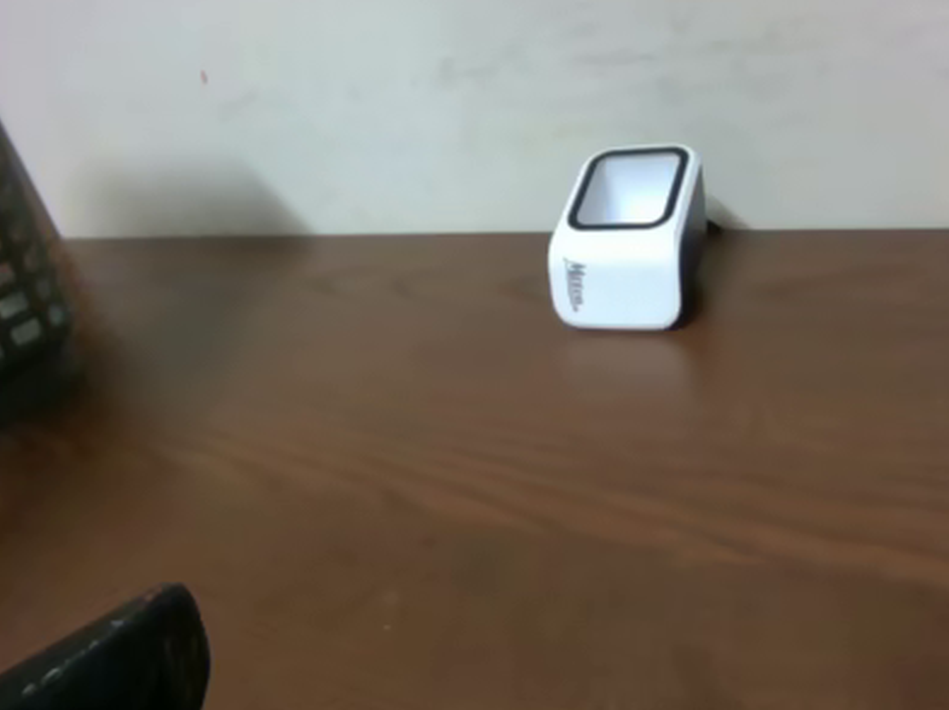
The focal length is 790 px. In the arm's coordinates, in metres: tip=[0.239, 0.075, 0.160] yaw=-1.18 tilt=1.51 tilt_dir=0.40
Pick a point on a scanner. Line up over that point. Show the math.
Scanner: at (626, 240)
Spot straight below the gripper: below the picture
Gap right in the picture ≈ 0.009 m
Gap up in the picture ≈ 0.391 m
Picture right, in the arm's axes = (cos(yaw), sin(yaw)) = (cos(-1.18), sin(-1.18)) = (0.381, -0.925)
Picture up, in the arm's axes = (-sin(yaw), cos(yaw)) = (0.925, 0.381)
Move = gap right · picture right + gap up · picture up = 0.009 · (0.381, -0.925) + 0.391 · (0.925, 0.381) = (0.365, 0.141) m
Goal = tip + move = (0.239, 0.075) + (0.365, 0.141) = (0.604, 0.216) m
Distance to move = √(0.365² + 0.141²) = 0.391 m
Already lined up (within 0.02 m)? 0.391 ≥ 0.02, so no
